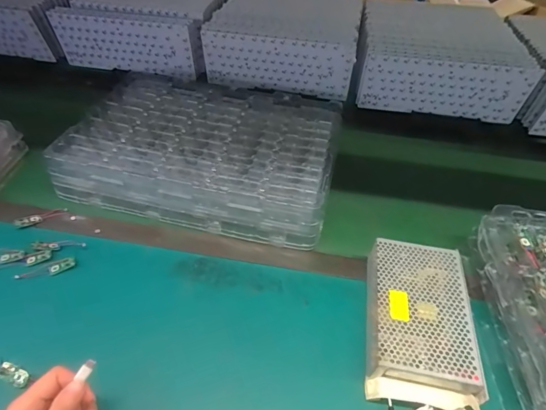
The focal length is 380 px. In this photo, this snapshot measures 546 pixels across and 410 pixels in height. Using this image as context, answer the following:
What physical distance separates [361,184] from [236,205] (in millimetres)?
299

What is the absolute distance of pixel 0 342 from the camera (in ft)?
1.40

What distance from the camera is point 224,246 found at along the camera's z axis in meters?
0.56

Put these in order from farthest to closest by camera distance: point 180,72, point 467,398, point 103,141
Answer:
point 180,72 → point 103,141 → point 467,398

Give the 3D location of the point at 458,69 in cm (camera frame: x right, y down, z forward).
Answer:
(34.1, -24.8, 72.3)

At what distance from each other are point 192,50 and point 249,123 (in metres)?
0.28

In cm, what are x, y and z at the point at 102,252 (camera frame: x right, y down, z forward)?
(-24.9, 6.9, 53.7)

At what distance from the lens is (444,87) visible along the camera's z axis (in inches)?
29.84

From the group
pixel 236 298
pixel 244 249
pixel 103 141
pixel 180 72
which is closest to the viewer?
pixel 236 298

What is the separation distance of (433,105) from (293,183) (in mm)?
398

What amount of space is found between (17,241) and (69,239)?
0.07 metres

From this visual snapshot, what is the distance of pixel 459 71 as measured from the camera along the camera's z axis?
0.73 m

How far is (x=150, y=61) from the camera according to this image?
0.85m

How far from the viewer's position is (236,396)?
41.2 centimetres

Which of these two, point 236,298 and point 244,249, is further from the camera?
point 244,249

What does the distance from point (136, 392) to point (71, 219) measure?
303 mm

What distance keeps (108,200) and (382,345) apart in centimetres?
45.3

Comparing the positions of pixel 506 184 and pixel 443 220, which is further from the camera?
pixel 506 184

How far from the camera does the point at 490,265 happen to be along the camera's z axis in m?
0.49

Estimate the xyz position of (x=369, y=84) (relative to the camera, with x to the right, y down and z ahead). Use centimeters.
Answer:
(19.1, -23.8, 77.2)

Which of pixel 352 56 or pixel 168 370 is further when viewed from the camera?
pixel 352 56

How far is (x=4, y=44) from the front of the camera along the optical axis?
878 millimetres

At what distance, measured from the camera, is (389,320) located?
42.7 centimetres
